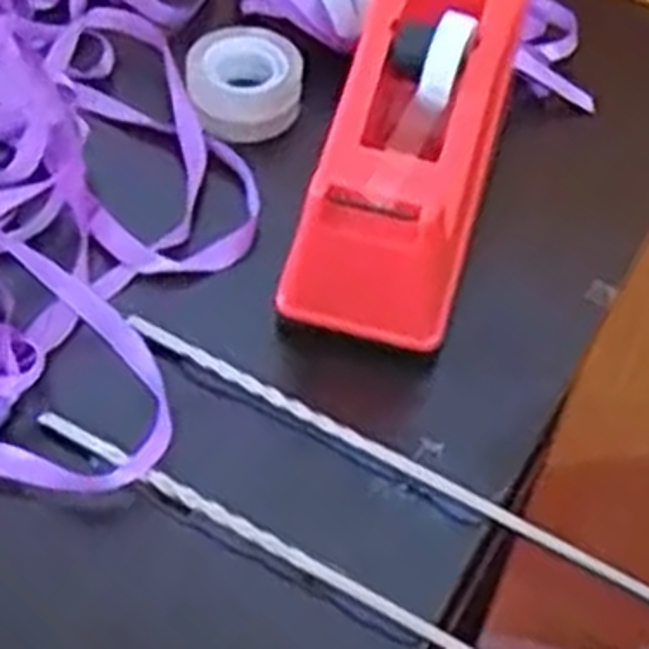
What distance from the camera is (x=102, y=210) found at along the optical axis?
1.586 feet

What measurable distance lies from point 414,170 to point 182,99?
13.8 cm

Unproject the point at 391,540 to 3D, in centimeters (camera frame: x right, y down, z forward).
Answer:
(2.2, 7.0, 40.4)

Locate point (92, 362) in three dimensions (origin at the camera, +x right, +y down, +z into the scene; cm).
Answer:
(-8.6, 1.4, 46.0)

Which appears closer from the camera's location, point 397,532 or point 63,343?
point 397,532

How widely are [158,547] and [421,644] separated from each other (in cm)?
9.0

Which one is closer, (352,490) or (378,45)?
(352,490)

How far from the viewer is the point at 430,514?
40.5 cm

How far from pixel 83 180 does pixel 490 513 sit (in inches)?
8.35

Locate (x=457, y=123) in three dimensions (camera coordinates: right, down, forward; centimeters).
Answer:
(4.8, -7.3, 44.5)

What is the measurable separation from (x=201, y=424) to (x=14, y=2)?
0.727 feet

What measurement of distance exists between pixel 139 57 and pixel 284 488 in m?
0.259

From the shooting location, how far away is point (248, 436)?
42.9 centimetres

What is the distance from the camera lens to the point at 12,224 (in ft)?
1.523

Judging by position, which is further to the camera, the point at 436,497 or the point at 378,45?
the point at 378,45

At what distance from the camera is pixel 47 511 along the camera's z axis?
40.6 centimetres

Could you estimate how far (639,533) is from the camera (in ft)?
3.247

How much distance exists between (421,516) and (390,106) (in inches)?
5.88

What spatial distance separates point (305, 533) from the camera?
412 millimetres

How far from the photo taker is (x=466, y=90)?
450 mm

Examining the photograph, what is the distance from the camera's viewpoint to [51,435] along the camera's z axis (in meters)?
0.425
